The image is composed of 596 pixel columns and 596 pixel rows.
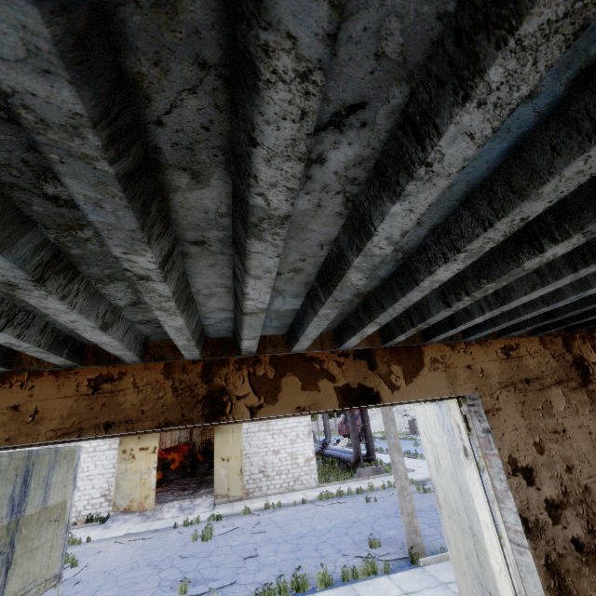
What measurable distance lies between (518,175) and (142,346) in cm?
288

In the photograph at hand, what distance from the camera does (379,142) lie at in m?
1.03

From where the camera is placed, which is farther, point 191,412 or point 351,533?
point 351,533

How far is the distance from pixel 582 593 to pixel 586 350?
8.73 feet

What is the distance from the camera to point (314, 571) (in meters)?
8.45

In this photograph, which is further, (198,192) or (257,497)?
(257,497)

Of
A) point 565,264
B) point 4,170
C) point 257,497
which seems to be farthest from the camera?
point 257,497

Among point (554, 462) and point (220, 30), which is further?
point (554, 462)

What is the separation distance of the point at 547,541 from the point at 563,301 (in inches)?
95.5

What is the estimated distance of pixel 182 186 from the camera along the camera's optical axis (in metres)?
1.11

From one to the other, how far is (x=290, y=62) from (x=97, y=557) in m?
17.0

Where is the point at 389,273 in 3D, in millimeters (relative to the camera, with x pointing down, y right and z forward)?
(-166, 619, 2010)

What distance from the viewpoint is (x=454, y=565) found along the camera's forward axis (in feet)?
16.6

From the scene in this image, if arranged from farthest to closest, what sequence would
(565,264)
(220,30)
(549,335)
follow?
(549,335)
(565,264)
(220,30)

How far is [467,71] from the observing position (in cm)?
72

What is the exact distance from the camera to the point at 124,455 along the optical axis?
17859 millimetres

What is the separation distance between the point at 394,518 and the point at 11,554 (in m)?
12.4

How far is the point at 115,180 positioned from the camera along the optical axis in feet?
2.79

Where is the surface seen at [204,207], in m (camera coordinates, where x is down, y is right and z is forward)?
(-0.37, -0.39, 1.23)

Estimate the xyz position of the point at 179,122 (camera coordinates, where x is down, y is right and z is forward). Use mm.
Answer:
(-521, -352, 884)

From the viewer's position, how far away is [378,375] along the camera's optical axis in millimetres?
3295

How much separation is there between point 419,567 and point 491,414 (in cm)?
757

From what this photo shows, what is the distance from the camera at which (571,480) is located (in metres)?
3.23
